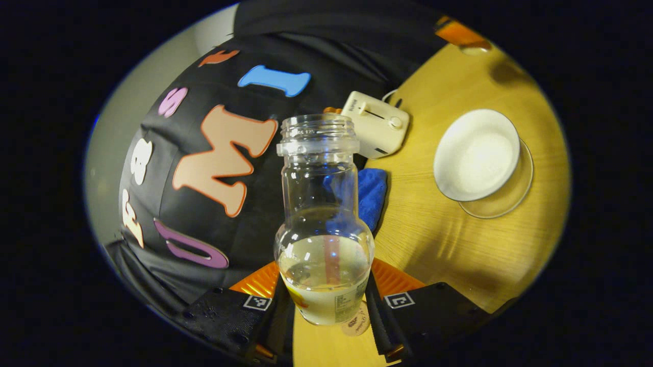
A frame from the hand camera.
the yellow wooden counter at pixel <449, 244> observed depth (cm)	11.9
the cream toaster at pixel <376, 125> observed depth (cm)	28.2
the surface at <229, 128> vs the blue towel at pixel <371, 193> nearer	blue towel at pixel <371, 193>
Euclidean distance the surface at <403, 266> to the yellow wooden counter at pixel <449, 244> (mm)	72
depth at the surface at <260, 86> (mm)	434
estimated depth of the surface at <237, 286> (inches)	3.1
